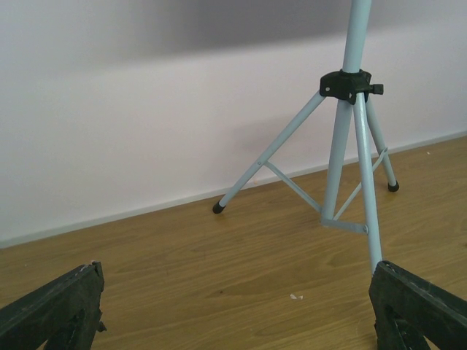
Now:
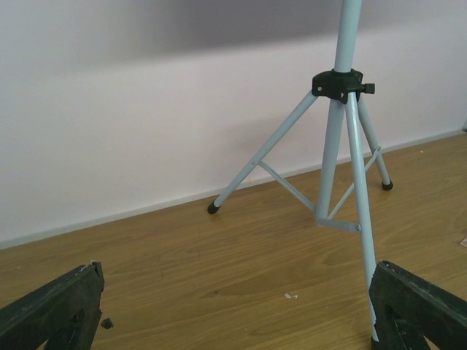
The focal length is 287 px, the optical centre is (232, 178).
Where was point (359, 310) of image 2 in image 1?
[365, 311]
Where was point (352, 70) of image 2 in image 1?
[360, 70]
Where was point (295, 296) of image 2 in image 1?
[301, 297]
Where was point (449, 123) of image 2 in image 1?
[457, 124]
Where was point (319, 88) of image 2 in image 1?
[327, 89]
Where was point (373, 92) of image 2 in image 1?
[381, 92]
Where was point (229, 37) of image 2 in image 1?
[236, 37]
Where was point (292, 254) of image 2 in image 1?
[298, 254]
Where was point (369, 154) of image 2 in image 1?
[376, 155]
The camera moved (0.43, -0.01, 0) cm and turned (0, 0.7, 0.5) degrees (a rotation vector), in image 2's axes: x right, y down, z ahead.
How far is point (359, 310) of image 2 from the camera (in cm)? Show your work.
In image 1: (365, 311)
Lens distortion: small
Corrected for the turn = (365, 311) rotated by (0, -0.7, -0.5) degrees = (362, 309)
Shift in x = 362 - 359 = 3 px, too small to triangulate
Depth ~ 38.1 cm
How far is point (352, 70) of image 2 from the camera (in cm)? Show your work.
In image 1: (360, 70)
Lens distortion: small
Corrected for the turn = (360, 70) rotated by (0, -0.7, -0.5) degrees = (355, 69)
Shift in x = 355 - 352 = 3 px, too small to triangulate
Depth ~ 33.0 cm
